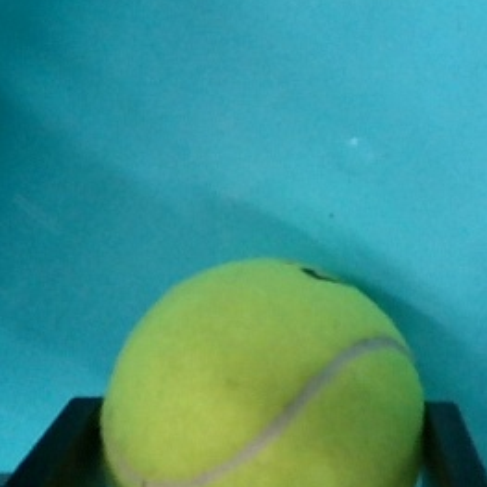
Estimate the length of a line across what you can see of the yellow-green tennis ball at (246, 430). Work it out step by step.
Actual span: about 6.3 cm
Edges: (102, 430), (419, 430)
Apparent span = 419 - 102 = 317 px
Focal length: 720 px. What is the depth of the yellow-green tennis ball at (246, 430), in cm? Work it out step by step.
Distance from the camera = focal length * actual span / apparent span = 720 * 6.3 / 317 = 14.3 cm
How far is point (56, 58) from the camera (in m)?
0.18
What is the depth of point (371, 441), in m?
0.14
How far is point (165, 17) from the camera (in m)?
0.17
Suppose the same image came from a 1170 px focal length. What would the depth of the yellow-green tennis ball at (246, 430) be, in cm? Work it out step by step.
Distance from the camera = focal length * actual span / apparent span = 1170 * 6.3 / 317 = 23.3 cm
